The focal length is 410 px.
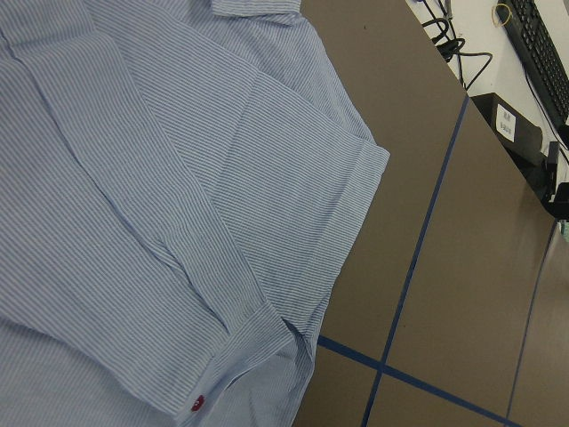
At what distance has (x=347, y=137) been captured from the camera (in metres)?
0.43

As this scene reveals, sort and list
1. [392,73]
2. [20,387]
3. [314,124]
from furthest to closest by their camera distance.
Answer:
[392,73], [314,124], [20,387]

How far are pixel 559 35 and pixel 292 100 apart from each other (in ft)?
3.66

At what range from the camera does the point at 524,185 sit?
2.412ft

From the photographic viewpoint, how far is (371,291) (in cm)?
47.1

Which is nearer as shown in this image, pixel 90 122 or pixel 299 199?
pixel 90 122

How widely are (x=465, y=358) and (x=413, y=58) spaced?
1.426ft

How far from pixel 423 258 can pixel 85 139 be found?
0.42m

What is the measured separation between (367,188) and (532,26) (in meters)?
0.83

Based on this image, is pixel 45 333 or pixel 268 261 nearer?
pixel 45 333

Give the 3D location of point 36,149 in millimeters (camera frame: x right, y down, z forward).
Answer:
(-151, -41, 251)

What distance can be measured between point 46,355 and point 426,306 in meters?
0.44

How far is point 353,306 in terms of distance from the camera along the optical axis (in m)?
0.45

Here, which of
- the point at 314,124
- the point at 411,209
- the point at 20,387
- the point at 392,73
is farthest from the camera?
the point at 411,209

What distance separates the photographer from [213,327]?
33.3 centimetres

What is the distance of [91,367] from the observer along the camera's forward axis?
0.28 metres

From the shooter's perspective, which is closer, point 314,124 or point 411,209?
point 314,124

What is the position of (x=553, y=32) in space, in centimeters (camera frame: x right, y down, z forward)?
(71.2, -48.7, 108.9)

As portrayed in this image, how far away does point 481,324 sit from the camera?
64.5cm

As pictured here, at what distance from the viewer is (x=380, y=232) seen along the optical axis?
1.574ft

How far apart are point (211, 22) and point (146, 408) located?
29.9 cm

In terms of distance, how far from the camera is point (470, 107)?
0.60 meters

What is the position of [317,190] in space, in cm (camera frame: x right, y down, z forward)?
(3.2, -2.5, 40.5)
